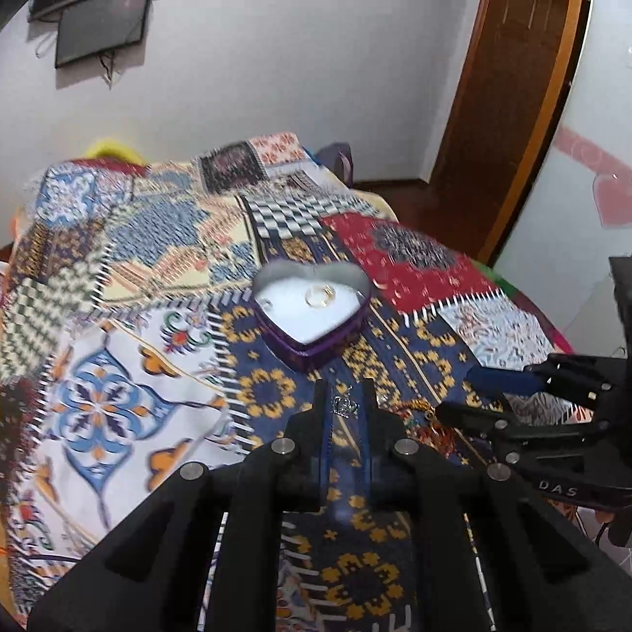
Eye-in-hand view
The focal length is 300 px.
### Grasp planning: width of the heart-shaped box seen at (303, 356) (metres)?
roughly 0.084 m

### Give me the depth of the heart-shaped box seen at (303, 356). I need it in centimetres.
It's 20.4 cm away.

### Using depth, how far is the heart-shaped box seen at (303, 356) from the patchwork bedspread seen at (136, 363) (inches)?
It comes to 5.2 in.

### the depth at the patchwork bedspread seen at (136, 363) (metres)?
Its depth is about 0.183 m.

